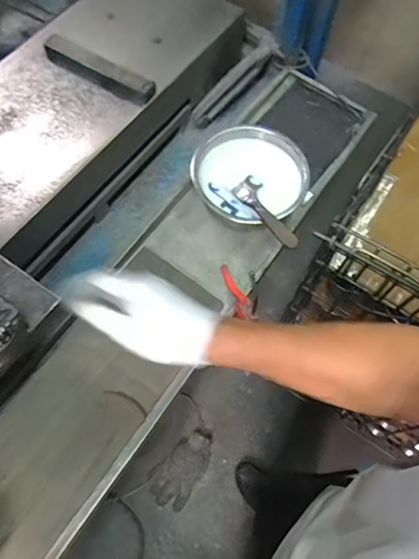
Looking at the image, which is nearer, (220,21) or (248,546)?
(220,21)

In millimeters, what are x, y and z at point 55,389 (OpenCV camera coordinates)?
(-197, 141, 566)

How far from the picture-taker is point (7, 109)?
2.180 ft

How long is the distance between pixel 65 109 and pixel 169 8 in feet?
0.89

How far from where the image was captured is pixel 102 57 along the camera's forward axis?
716 mm

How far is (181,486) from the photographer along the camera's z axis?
1248 millimetres

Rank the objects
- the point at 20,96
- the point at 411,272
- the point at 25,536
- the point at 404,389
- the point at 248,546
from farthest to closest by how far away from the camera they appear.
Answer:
the point at 248,546, the point at 20,96, the point at 411,272, the point at 25,536, the point at 404,389

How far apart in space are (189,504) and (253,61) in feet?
3.67

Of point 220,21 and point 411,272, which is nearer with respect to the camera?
point 411,272

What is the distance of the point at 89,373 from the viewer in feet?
1.91

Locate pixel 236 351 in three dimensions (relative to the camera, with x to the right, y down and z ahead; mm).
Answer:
(24, 65, 397)

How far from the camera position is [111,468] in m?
0.55

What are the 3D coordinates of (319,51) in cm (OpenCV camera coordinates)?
(23.2, -48.0, 93.1)

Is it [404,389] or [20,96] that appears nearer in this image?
[404,389]

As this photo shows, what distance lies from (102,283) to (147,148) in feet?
1.37

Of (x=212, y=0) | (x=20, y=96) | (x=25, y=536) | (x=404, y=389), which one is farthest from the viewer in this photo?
(x=212, y=0)

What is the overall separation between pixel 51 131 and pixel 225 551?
1.13 meters

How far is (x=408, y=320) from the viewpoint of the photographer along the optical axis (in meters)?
0.67

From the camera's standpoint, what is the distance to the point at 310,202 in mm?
714

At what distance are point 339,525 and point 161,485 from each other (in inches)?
37.59

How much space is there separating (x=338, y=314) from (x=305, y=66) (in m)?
0.45

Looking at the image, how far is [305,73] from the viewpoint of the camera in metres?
0.80

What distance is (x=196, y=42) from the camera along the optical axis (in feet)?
2.28
